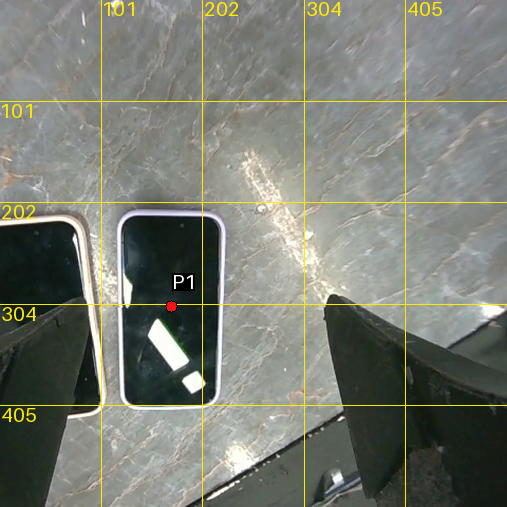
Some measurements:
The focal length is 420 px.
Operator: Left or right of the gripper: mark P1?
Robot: Measured against the claw, mark P1 lies left.
